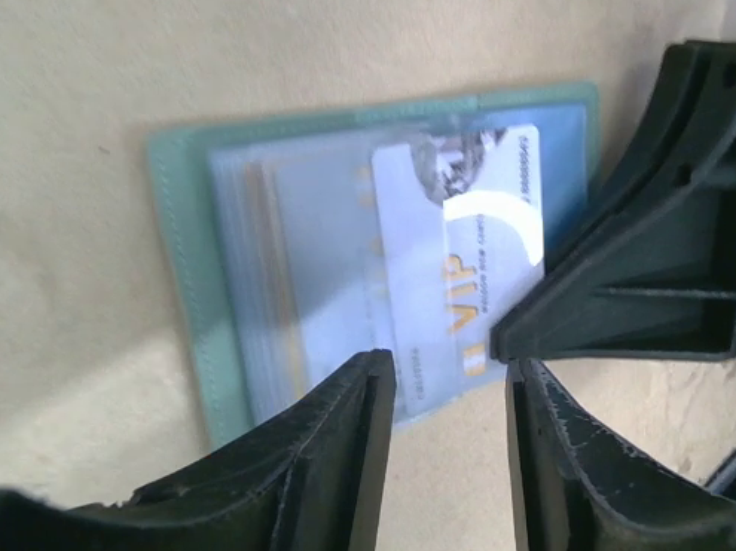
Please report the distance between the lens and pixel (118, 318).
The depth is 17.4 centimetres.
Please report the distance between the lens and pixel (524, 129).
The depth is 22.1 centimetres.
Please report the distance between the lens and pixel (266, 66).
The depth is 17.7 centimetres.
Please report the distance between the lens and pixel (394, 42).
The depth is 19.3 centimetres.
Please report the distance between the lens and pixel (8, 276).
The depth is 16.1 centimetres.
